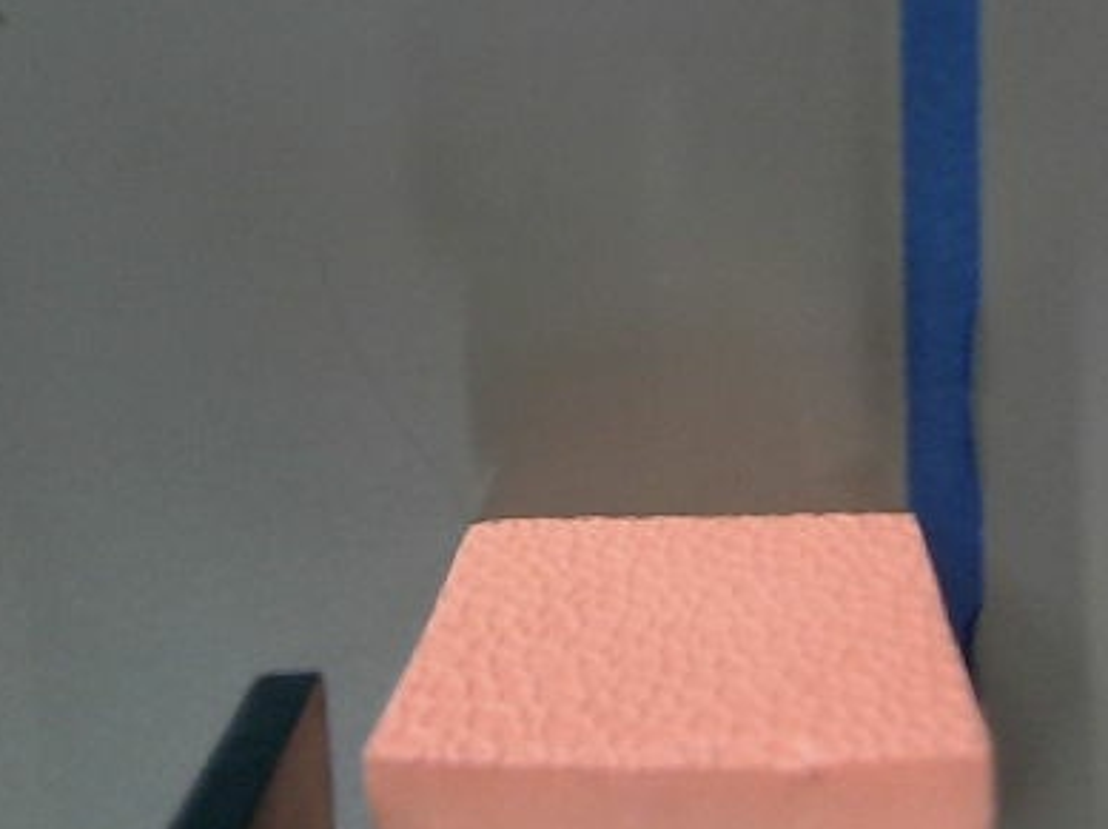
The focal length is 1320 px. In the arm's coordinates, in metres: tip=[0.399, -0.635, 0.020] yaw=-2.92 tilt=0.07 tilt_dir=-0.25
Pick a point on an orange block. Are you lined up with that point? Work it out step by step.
Orange block: at (665, 707)
Going straight down, the gripper lands at: (722, 697)
Error right in the picture ≈ -0.005 m
Error up in the picture ≈ 0.012 m
Picture right, in the arm's axes = (cos(yaw), sin(yaw)) = (cos(-2.92), sin(-2.92)) = (-0.976, -0.220)
Picture up, in the arm's axes = (-sin(yaw), cos(yaw)) = (0.220, -0.976)
Move = error right × picture right + error up × picture up = -0.005 × (-0.976, -0.220) + 0.012 × (0.220, -0.976) = (0.008, -0.011) m
New position = tip + move = (0.399, -0.635) + (0.008, -0.011) = (0.407, -0.646) m
Distance to move = √(0.008² + (-0.011)²) = 0.014 m
Lined up (within 0.02 m)? 0.014 < 0.02, so yes
